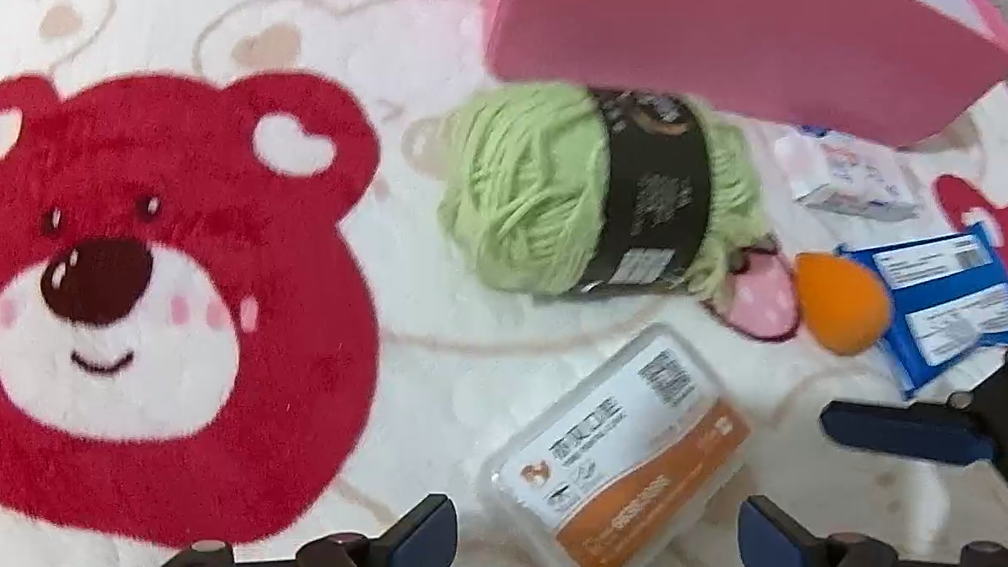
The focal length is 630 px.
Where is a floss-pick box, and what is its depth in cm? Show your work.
Pixel: (616, 460)
Endpoints: (555, 401), (681, 534)
Span in pixels = sqrt((681 - 555)^2 + (534 - 401)^2) = 183 px
Actual span ≈ 6.0 cm
Depth = focal length * actual span / span in pixels = 630 * 6.0 / 183 = 20.7 cm
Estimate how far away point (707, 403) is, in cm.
21.8
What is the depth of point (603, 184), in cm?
20.0
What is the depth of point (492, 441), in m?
0.218
